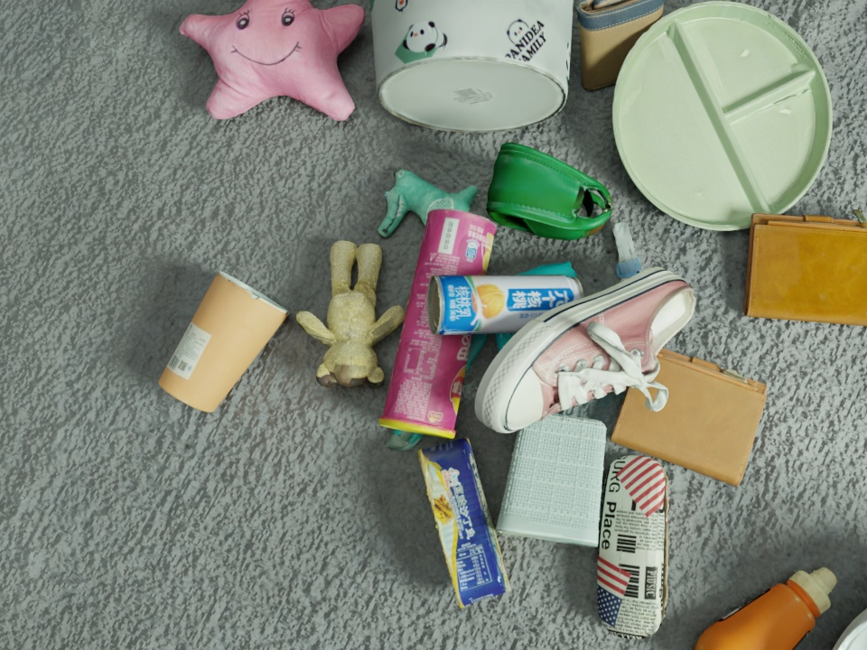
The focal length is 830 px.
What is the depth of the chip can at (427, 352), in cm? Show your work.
Edges: (463, 211), (416, 437)
True span parallel to the image plane ~ 22.0 cm
Span in pixels = sqrt((463 - 416)**2 + (437 - 211)**2) = 231 px
Distance = focal length * true span / span in pixels = 830 * 22.0 / 231 = 79.0 cm
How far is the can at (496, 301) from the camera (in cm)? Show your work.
Edges: (428, 297), (581, 297)
True span parallel to the image plane ~ 13.8 cm
Span in pixels = 581 - 428 = 153 px
Distance = focal length * true span / span in pixels = 830 * 13.8 / 153 = 74.9 cm
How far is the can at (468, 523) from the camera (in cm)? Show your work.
Edges: (441, 444), (484, 597)
True span parallel to the image plane ~ 14.7 cm
Span in pixels = sqrt((484 - 441)**2 + (597 - 444)**2) = 159 px
Distance = focal length * true span / span in pixels = 830 * 14.7 / 159 = 76.7 cm
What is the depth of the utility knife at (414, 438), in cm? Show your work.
Edges: (487, 336), (391, 449)
True span parallel to the image plane ~ 14.8 cm
Span in pixels = sqrt((487 - 391)**2 + (449 - 336)**2) = 148 px
Distance = focal length * true span / span in pixels = 830 * 14.8 / 148 = 83.0 cm
